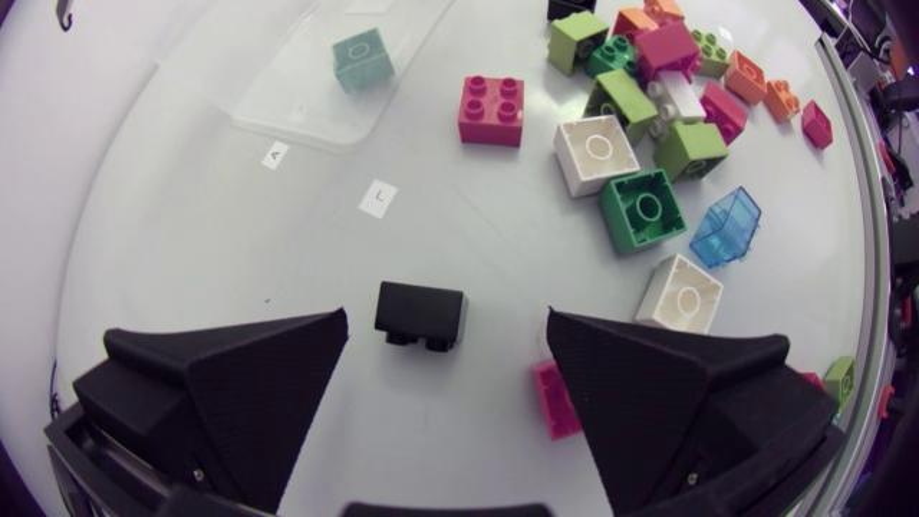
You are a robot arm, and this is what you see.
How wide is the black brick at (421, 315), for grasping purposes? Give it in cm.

about 2.1 cm

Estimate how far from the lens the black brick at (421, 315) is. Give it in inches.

about 4.6 in

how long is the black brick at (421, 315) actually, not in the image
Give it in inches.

about 1.3 in

